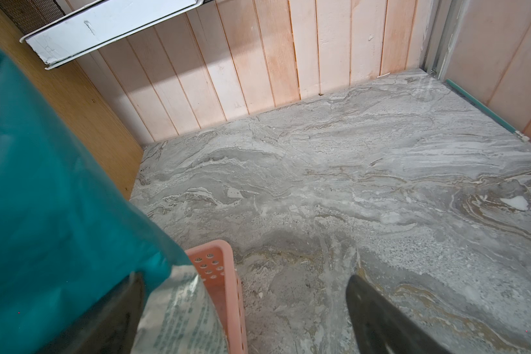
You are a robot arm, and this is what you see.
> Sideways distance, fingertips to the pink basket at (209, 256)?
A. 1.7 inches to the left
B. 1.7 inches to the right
A.
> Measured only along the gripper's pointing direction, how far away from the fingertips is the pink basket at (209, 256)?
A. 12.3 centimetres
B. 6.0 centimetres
A.
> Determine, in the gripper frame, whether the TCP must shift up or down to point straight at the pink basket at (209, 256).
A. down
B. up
A.
